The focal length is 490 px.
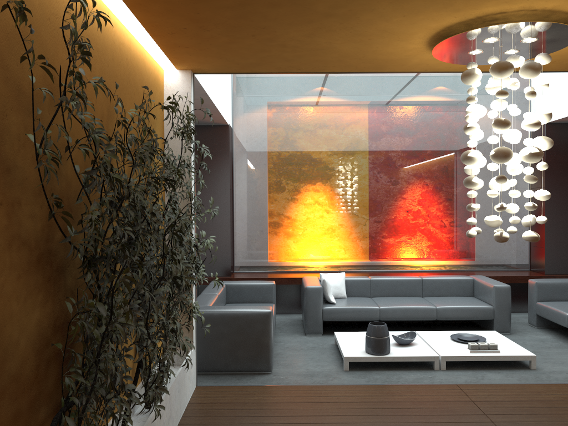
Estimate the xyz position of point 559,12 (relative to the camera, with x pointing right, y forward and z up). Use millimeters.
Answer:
(1806, 3226, 1315)

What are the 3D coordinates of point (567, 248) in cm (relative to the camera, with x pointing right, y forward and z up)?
(449, 778, -57)

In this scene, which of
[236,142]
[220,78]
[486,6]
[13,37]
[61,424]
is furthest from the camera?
[236,142]

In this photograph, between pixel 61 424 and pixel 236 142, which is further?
pixel 236 142

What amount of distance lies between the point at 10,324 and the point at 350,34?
2884mm

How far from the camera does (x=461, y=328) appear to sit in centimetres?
688

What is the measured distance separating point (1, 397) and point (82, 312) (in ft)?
2.03

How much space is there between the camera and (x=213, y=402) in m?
4.32

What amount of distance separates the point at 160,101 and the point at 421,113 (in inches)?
203

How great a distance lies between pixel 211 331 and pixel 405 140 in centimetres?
487

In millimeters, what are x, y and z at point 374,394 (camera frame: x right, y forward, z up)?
(826, 4481, -1655)

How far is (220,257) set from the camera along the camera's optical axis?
7772mm

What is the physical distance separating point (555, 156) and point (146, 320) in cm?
739

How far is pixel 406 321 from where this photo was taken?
7.29m

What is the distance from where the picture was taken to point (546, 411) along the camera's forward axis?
4.10m

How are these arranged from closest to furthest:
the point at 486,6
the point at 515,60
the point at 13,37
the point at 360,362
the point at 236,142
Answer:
the point at 13,37 → the point at 486,6 → the point at 515,60 → the point at 360,362 → the point at 236,142

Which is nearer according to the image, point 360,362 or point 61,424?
point 61,424

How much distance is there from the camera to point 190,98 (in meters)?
4.55

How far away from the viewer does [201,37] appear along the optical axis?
3.67 meters

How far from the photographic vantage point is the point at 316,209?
8.24 meters

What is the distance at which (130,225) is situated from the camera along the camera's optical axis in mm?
2483

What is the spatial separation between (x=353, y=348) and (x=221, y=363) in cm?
147

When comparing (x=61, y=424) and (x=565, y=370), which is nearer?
(x=61, y=424)
